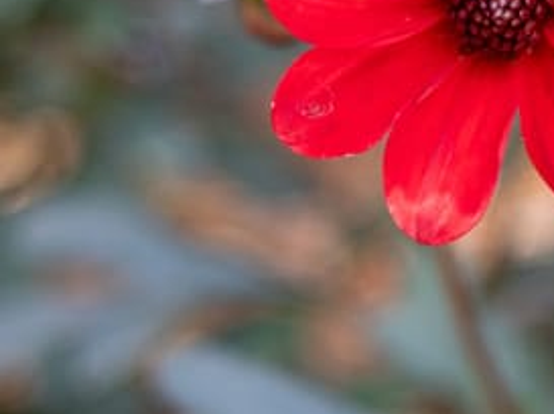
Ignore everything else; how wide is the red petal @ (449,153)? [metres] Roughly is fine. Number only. 0.02
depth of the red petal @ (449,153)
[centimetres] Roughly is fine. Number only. 31
